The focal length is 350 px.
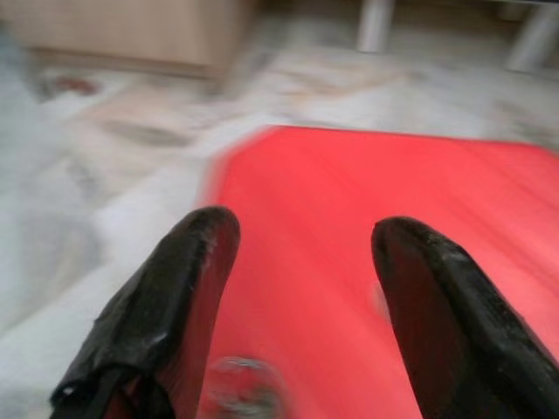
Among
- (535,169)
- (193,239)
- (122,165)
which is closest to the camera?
(193,239)

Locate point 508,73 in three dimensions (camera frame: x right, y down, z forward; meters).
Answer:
(0.633, -0.353, 0.923)

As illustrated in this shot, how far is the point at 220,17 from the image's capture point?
847 mm

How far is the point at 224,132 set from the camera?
85.2 centimetres

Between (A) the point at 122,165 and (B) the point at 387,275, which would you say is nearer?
(B) the point at 387,275

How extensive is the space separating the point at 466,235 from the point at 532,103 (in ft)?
2.928

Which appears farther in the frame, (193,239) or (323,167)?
(323,167)

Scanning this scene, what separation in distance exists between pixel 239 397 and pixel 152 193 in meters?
0.680

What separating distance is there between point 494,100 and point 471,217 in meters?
0.842

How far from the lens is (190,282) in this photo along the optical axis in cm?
6.2

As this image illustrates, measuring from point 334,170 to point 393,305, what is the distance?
0.501ft

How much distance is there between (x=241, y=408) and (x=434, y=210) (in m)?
0.154

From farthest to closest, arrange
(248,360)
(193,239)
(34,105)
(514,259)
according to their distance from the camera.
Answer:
1. (34,105)
2. (514,259)
3. (248,360)
4. (193,239)

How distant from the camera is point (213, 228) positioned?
0.079m

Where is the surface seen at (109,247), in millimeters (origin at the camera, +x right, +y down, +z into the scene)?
(-341, 88, 726)

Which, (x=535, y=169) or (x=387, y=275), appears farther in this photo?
(x=535, y=169)

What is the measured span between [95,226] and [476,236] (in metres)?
0.746

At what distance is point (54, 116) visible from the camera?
0.906 metres

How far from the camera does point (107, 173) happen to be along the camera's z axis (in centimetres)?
81.1

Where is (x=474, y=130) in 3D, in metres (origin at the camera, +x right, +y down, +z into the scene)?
(0.482, -0.179, 0.825)

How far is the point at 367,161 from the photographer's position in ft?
0.777

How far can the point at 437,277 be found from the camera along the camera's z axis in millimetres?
67

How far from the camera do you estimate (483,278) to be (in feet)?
0.212
